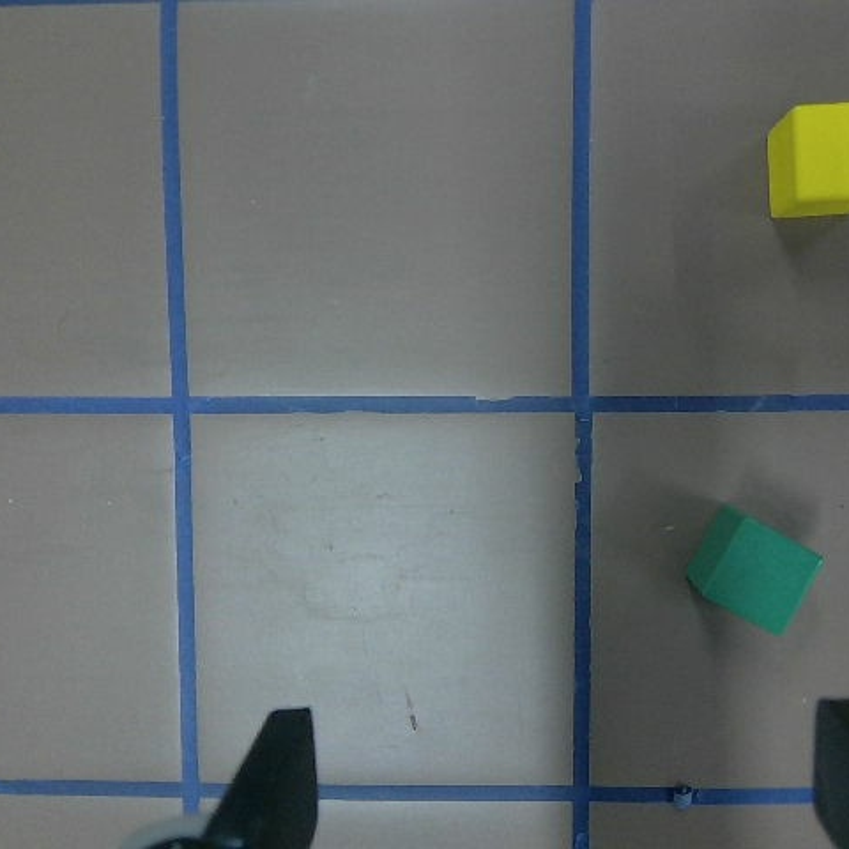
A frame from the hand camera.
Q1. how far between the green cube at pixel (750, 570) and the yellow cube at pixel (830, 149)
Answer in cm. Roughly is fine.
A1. 22 cm

